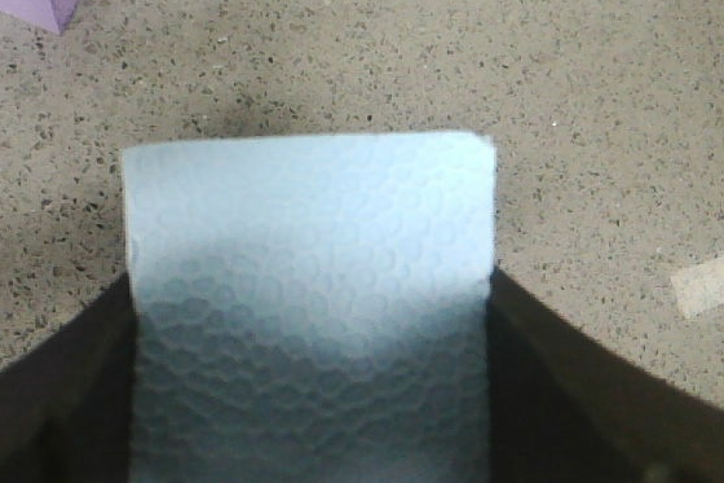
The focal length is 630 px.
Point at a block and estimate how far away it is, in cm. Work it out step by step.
Position in the image: (309, 271)
Endpoints: (138, 315), (484, 315)
Apparent size = 484 - 138 = 346 px
Real size ≈ 5.4 cm
Distance from the camera = focal length × real size / apparent size = 630 × 5.4 / 346 = 9.8 cm
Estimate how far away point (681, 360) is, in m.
0.27
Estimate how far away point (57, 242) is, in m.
0.22
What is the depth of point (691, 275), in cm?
27.9
